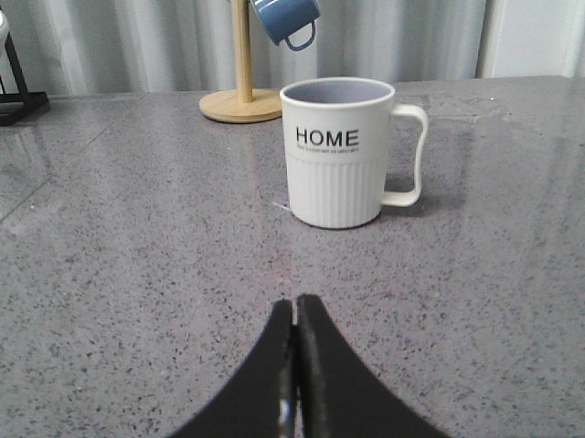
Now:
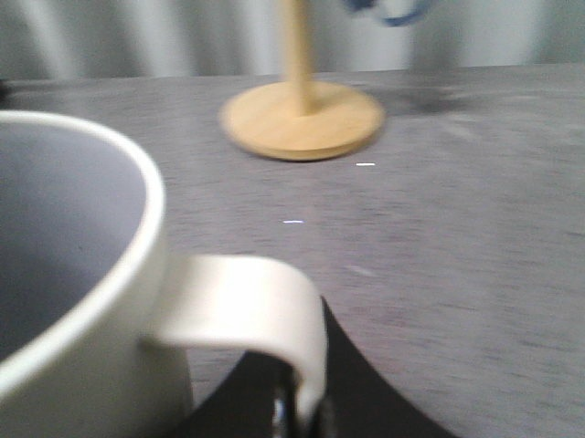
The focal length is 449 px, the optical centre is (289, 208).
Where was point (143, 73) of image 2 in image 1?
[138, 90]
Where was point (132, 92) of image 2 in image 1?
[135, 99]
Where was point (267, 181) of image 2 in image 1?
[224, 131]
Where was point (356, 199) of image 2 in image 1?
[272, 135]
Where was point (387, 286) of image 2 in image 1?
[282, 159]
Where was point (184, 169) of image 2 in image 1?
[175, 128]
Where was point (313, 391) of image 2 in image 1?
moved
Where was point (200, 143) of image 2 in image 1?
[184, 119]
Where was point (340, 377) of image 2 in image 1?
on the gripper
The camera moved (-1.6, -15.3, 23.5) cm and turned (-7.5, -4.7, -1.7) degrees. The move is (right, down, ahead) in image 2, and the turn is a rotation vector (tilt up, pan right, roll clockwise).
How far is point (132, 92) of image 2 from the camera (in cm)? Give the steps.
In image 1: (135, 99)
Lens distortion: small
Without the rotation = (135, 99) rotated by (7.5, 4.7, 1.7) degrees = (174, 34)
Shift in y = 34 - 92 = -58 px
Pixels from centre = 34 - 208 = -174 px
Depth = (focal length · move down - pixels from centre · move ahead) / shift = (449 · (-15.3) - (-174) · 23.5) / (-58) = (-6869.7 - (-4089)) / (-58) = -2780.7 / (-58) = 47.9 cm
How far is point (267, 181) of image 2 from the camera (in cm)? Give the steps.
In image 1: (224, 131)
Lens distortion: small
Without the rotation = (224, 131) rotated by (7.5, 4.7, 1.7) degrees = (263, 68)
Shift in y = 68 - 181 = -113 px
Pixels from centre = 68 - 208 = -140 px
Depth = (focal length · move down - pixels from centre · move ahead) / shift = (449 · (-15.3) - (-140) · 23.5) / (-113) = (-6869.7 - (-3290)) / (-113) = -3579.7 / (-113) = 31.7 cm
